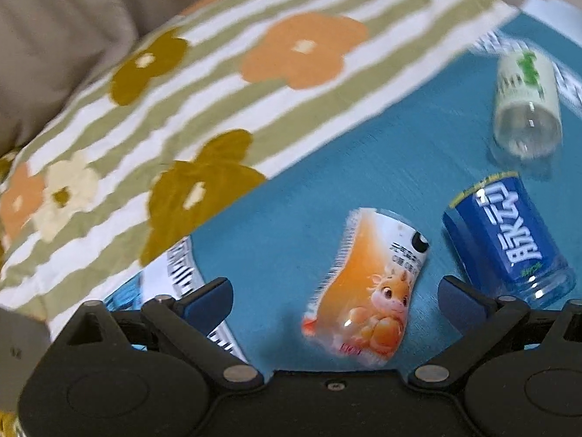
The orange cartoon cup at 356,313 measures 50 mm across.
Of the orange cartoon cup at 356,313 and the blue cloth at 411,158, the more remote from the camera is the blue cloth.
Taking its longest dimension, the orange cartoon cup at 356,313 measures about 84 mm.
